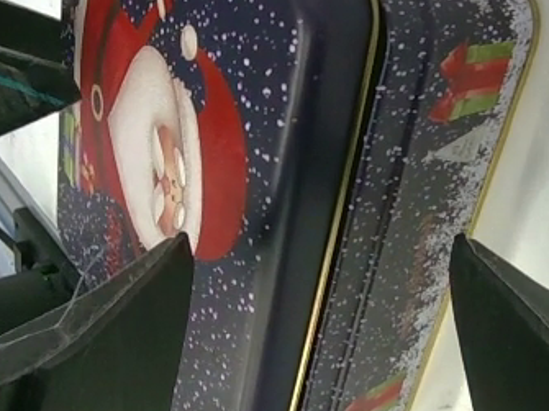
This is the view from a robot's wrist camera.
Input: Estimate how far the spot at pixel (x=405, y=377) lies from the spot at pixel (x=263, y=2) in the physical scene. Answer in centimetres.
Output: 13.3 centimetres
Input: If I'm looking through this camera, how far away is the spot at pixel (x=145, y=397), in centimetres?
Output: 11.7 centimetres
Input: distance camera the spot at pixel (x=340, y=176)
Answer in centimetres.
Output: 14.0 centimetres
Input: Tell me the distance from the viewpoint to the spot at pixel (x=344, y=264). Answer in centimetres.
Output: 15.4 centimetres
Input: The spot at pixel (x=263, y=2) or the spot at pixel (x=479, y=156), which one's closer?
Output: The spot at pixel (x=263, y=2)
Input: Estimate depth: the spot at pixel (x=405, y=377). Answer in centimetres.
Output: 20.9 centimetres
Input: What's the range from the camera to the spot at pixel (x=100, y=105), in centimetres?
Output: 22.4 centimetres
